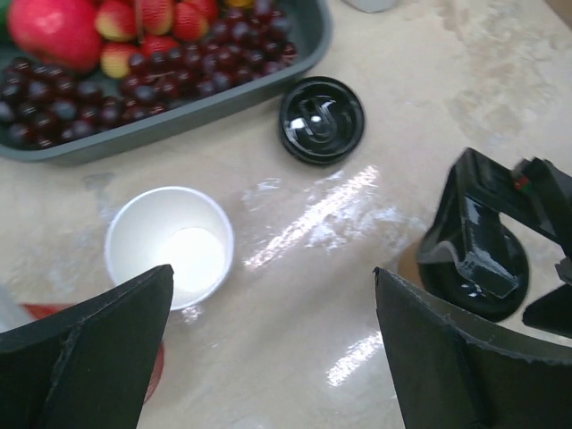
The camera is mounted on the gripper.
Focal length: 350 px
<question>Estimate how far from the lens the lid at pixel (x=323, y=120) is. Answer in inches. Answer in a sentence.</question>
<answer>The camera's distance to the lid at pixel (x=323, y=120) comes out to 14.5 inches.</answer>
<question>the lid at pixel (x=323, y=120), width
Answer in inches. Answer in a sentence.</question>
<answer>The physical width of the lid at pixel (x=323, y=120) comes out to 3.4 inches.</answer>
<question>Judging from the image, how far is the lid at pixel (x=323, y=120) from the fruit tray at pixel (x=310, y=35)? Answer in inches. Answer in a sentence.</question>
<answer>distance from the lid at pixel (x=323, y=120) to the fruit tray at pixel (x=310, y=35) is roughly 4.1 inches</answer>
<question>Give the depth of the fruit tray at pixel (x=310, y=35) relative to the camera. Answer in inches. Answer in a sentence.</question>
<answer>Looking through the camera, the fruit tray at pixel (x=310, y=35) is about 15.2 inches away.</answer>
